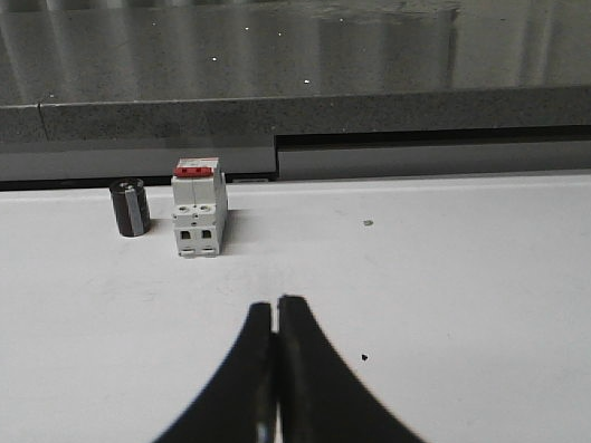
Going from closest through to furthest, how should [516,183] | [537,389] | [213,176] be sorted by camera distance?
[537,389] → [213,176] → [516,183]

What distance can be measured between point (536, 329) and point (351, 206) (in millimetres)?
203

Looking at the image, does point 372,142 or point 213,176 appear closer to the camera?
point 213,176

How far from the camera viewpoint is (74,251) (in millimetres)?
479

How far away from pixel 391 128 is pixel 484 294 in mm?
194

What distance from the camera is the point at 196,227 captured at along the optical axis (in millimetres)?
449

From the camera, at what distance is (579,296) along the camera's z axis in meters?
0.407

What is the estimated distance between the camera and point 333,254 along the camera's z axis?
461mm

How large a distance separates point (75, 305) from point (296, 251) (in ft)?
0.588

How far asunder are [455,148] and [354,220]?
0.144m

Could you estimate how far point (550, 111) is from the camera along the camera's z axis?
522 mm

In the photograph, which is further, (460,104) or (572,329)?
(460,104)

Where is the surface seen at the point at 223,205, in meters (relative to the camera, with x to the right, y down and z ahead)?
(-0.065, -0.014, 0.498)

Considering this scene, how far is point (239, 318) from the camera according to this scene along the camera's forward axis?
0.397 metres

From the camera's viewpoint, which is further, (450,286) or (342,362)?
(450,286)

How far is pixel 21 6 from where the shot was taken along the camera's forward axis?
42.44 inches

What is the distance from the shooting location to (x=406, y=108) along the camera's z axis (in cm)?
52.3

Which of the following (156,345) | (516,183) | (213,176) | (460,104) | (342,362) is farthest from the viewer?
(516,183)

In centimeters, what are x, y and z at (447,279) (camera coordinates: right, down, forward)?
(11.5, 4.4, 42.7)

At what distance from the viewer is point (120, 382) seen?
0.349 metres

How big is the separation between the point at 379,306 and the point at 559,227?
0.639ft

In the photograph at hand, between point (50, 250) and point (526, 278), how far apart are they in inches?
15.49

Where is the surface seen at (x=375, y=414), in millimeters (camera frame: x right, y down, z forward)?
(10, 25, 74)
